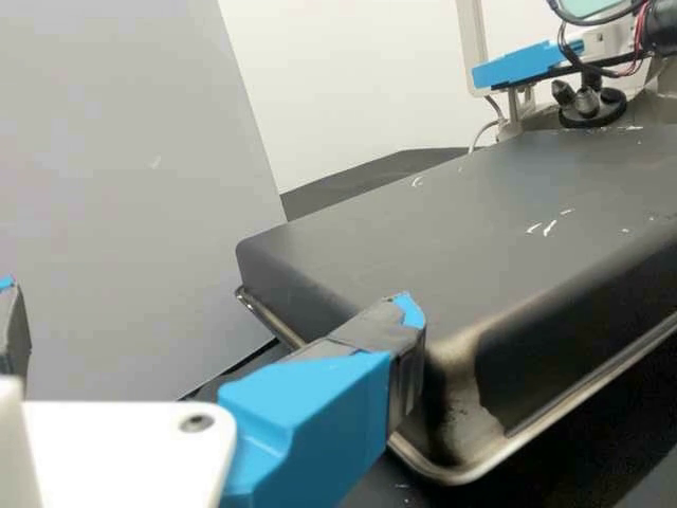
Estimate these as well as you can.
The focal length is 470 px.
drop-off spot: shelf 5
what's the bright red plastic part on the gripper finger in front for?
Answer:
that plastic part is actually blue, not red, and it seems to be part of the gripper's finger.
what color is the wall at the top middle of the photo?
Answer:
it's white or off-white.
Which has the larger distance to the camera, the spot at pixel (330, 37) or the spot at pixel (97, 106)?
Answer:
the spot at pixel (330, 37)
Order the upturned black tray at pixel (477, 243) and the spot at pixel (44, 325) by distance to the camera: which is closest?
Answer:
the upturned black tray at pixel (477, 243)
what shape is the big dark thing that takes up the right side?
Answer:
it's roughly a rectangular box shape with rounded corners.
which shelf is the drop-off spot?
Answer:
shelf 5
